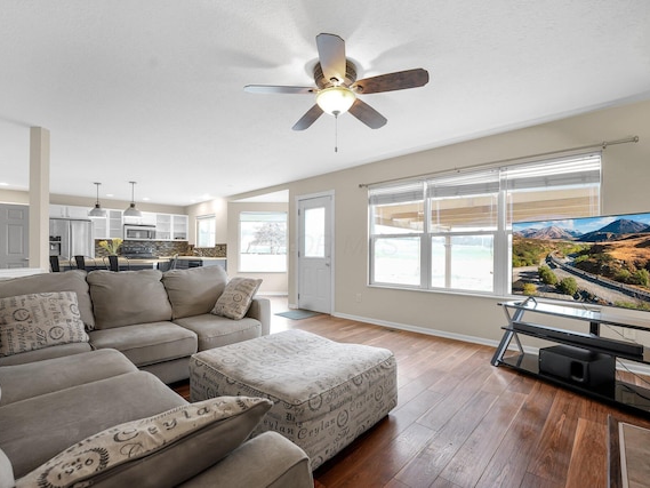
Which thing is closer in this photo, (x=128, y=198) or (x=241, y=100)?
(x=241, y=100)

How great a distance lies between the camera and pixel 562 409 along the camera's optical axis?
6.95 ft

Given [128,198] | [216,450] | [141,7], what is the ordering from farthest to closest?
[128,198] → [141,7] → [216,450]

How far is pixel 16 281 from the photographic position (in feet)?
7.33

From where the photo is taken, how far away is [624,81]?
2386mm

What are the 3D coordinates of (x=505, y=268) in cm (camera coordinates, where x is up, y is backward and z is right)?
(-26, -338, 198)

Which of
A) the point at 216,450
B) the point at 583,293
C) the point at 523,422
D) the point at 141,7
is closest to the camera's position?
the point at 216,450

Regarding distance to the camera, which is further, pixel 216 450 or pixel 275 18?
pixel 275 18

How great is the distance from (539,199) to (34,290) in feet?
14.8

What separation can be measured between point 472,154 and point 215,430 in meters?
3.80

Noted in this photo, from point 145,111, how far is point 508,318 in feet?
12.9

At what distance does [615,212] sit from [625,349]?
1.35 metres

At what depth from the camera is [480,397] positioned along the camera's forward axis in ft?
7.52

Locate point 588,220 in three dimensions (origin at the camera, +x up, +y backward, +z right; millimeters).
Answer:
(189, -2424, 2076)

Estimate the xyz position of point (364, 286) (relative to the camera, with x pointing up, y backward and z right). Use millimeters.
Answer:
(-633, -4620, 599)

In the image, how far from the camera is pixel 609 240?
230 centimetres

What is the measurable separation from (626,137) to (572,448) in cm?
266

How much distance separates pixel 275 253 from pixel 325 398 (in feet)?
20.3

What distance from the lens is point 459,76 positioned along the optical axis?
7.59 feet

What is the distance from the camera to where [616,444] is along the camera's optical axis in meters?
1.73

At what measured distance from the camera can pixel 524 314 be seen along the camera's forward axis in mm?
3375

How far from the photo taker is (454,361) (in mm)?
2980

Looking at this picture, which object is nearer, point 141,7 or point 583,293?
point 141,7
